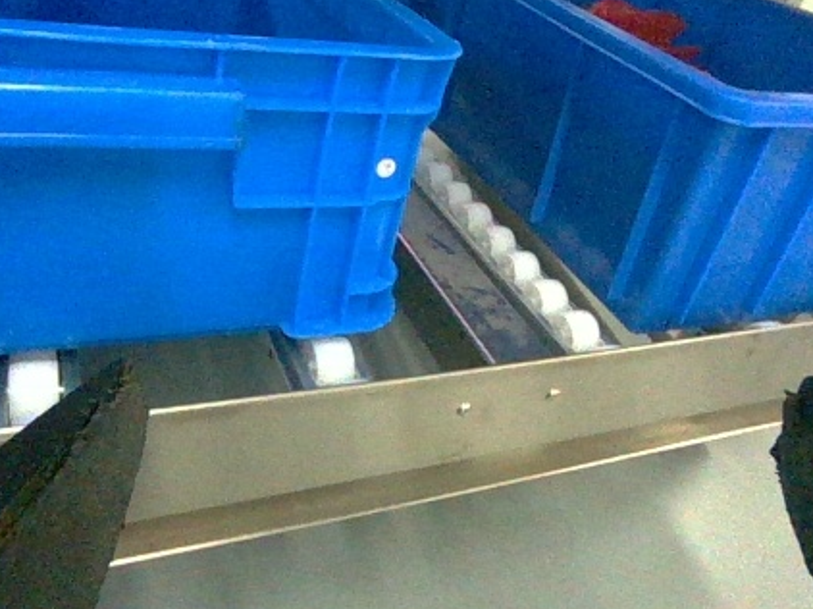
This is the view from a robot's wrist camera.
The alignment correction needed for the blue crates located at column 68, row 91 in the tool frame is 13.3 cm to the left and 3.0 cm down.
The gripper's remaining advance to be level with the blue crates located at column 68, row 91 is 19.5 cm.
